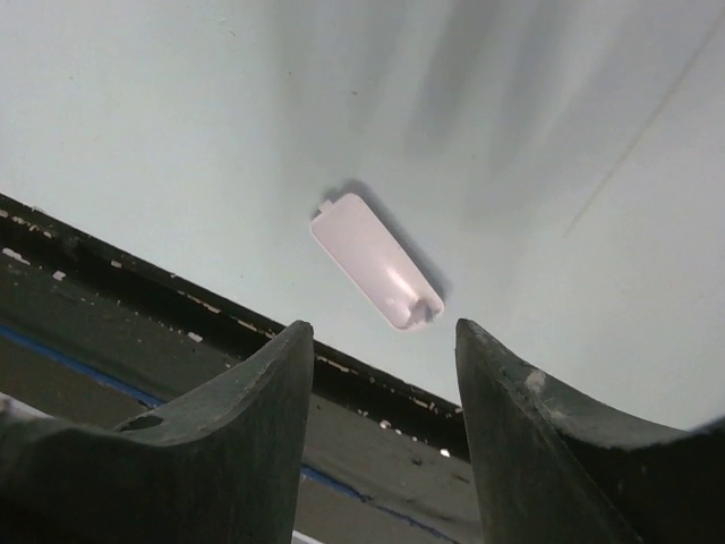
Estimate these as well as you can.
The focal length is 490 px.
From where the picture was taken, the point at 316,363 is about 0.234 m away.
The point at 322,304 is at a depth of 0.214 m.
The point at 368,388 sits 0.232 m from the camera.
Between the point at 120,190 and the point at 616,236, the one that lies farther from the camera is the point at 120,190.
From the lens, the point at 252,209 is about 0.199 m away.
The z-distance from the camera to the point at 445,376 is 0.213 m.
